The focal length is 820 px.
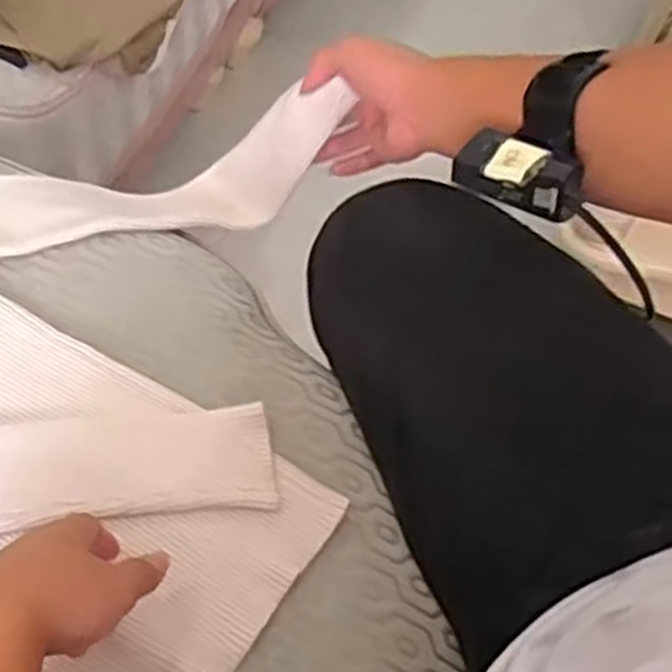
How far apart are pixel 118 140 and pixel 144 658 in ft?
2.052

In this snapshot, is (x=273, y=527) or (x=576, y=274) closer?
(x=273, y=527)

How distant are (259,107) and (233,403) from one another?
960mm

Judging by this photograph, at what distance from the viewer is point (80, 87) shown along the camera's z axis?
0.815 meters

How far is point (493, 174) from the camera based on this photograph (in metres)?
0.507

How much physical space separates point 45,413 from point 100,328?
83 millimetres

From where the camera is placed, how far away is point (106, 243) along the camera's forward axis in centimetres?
63.5

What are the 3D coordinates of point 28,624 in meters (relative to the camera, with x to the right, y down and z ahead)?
(-0.126, 0.118, 0.310)

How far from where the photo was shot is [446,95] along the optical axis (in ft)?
1.910

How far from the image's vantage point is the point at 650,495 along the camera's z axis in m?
0.474

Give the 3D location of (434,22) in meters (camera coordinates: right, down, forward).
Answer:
(0.183, -0.648, 1.909)

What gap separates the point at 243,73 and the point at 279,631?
43.73 inches

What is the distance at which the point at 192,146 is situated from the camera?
138.2 cm

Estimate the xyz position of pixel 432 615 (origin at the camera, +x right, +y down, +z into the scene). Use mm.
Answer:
(61, 188, 554)

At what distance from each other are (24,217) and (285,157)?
213mm

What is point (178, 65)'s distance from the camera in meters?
0.997

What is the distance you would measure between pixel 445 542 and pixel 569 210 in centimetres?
21.0

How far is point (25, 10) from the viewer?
0.762m

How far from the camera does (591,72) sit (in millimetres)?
511

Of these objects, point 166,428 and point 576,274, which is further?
point 576,274
